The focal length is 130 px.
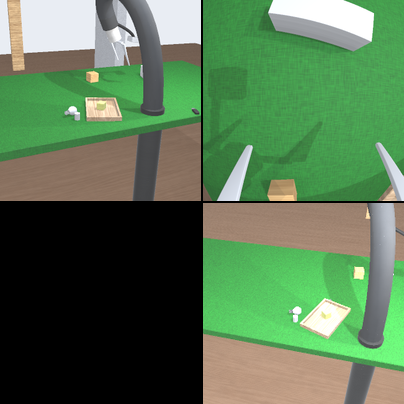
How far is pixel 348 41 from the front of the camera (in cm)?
14.5

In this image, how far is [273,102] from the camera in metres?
0.183

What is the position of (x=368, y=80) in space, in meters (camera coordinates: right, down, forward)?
(0.105, -0.032, 0.184)

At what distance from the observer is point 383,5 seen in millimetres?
165

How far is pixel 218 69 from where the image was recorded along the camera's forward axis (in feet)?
0.564

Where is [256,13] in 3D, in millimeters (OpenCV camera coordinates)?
(-73, -141, 162)

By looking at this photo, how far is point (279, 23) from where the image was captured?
0.457 feet

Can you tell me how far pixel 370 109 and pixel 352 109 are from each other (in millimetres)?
34

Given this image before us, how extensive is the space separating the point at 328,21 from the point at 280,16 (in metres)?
0.054

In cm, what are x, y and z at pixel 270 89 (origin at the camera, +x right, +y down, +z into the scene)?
(-4.8, -1.6, 18.0)

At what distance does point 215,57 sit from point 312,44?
0.521 feet

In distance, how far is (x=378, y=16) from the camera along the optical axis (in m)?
0.168

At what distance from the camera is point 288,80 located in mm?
179

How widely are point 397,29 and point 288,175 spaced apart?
13.53 inches

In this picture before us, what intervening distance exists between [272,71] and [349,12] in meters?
0.130

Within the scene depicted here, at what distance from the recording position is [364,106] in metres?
0.189

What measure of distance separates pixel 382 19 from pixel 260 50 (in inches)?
8.79

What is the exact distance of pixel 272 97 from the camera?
0.182 metres
